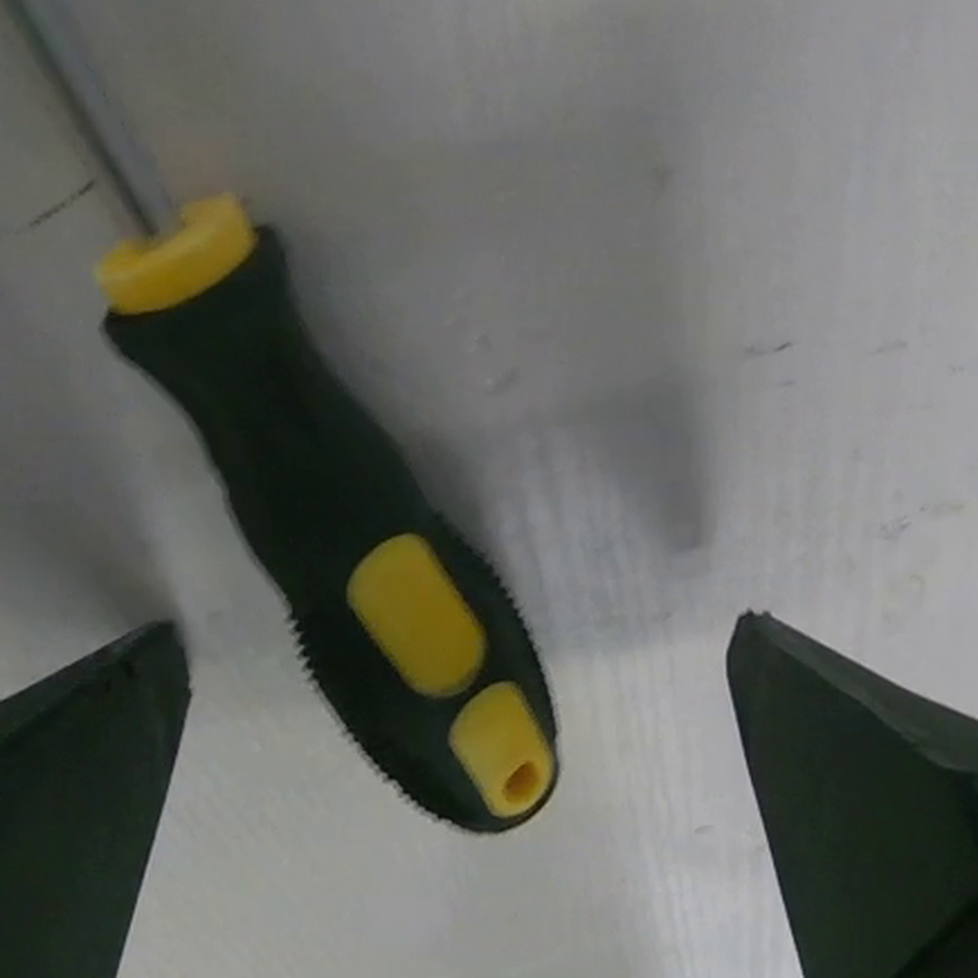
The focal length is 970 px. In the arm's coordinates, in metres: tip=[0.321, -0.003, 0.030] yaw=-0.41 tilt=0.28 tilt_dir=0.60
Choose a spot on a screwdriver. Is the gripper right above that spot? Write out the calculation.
Screwdriver: at (405, 623)
Spot straight below the gripper: (456, 626)
Error right in the picture ≈ -0.009 m
Error up in the picture ≈ 0.016 m
Picture right, in the arm's axes = (cos(yaw), sin(yaw)) = (cos(-0.41), sin(-0.41)) = (0.917, -0.399)
Picture up, in the arm's axes = (-sin(yaw), cos(yaw)) = (0.399, 0.917)
Move = error right × picture right + error up × picture up = -0.009 × (0.917, -0.399) + 0.016 × (0.399, 0.917) = (-0.002, 0.018) m
Goal = tip + move = (0.321, -0.003) + (-0.002, 0.018) = (0.319, 0.015) m
Length of the move = √((-0.002)² + 0.018²) = 0.018 m
Lined up (within 0.02 m)? 0.018 < 0.02, so yes
